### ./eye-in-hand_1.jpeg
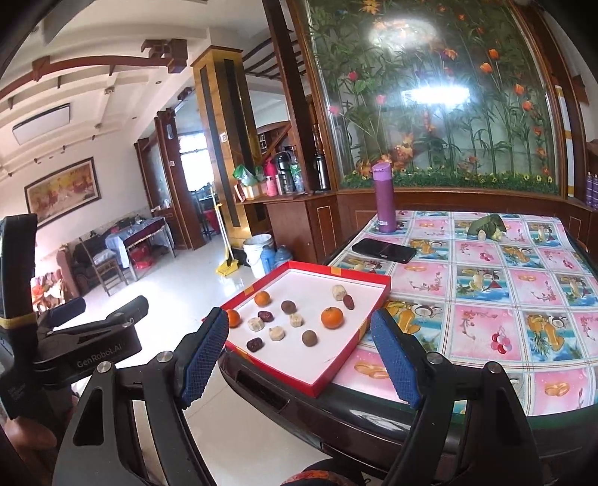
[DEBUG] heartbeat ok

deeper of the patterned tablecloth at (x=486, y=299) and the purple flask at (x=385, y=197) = purple flask
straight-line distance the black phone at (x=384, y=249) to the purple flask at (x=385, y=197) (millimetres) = 194
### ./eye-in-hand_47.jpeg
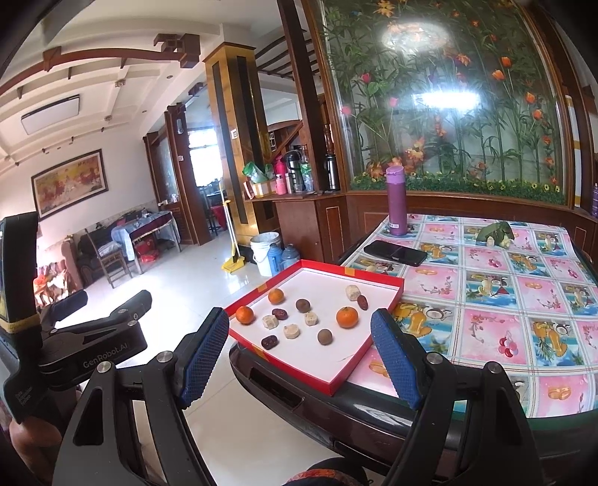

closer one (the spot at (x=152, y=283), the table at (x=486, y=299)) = table at (x=486, y=299)
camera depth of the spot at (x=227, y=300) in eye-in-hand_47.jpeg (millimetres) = 1973
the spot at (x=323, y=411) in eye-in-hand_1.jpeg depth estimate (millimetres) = 229
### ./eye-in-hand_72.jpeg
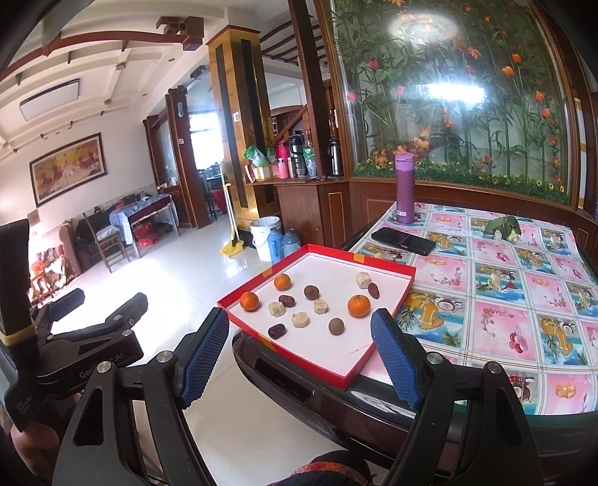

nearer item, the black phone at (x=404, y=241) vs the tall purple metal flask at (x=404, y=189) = black phone
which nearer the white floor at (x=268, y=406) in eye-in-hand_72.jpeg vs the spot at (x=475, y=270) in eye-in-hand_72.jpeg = spot at (x=475, y=270) in eye-in-hand_72.jpeg
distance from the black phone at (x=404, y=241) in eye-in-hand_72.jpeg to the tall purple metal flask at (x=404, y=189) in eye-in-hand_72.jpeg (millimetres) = 204
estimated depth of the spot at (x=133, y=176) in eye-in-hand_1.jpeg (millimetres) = 4036
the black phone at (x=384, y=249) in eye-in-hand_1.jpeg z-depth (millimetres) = 581
